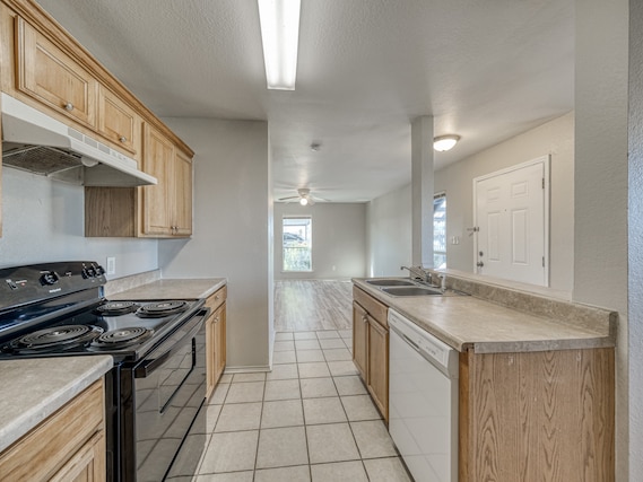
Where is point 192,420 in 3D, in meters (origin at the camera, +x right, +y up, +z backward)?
(-0.65, -0.91, -1.47)

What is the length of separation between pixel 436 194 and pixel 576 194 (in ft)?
12.9

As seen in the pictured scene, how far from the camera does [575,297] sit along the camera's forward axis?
1.28 m

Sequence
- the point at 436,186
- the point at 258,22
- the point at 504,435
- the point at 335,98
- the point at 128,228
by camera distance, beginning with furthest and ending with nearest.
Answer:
the point at 436,186
the point at 335,98
the point at 128,228
the point at 258,22
the point at 504,435

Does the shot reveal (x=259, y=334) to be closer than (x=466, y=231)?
Yes

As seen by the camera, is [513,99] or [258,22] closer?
[258,22]

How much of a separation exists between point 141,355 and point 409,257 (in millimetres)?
5544

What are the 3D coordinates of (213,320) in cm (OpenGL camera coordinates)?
(-84, -61, -226)

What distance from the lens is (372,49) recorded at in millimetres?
1737

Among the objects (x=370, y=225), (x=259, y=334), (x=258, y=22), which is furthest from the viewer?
(x=370, y=225)

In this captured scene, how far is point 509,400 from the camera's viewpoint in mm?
1090

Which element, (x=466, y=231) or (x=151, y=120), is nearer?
(x=151, y=120)

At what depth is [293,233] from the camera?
28.0 ft

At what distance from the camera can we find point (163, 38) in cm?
163

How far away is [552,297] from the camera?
139 centimetres

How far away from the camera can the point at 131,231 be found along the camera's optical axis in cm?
185

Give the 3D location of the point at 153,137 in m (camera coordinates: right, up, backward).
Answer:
(-1.16, 0.72, -2.00)

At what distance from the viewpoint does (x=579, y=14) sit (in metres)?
1.27

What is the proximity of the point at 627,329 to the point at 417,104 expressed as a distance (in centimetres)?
204

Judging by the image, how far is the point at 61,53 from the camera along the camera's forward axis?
1214 millimetres

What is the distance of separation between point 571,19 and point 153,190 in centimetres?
261

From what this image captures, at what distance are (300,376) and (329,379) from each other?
278 millimetres

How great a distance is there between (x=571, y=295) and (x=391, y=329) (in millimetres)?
867
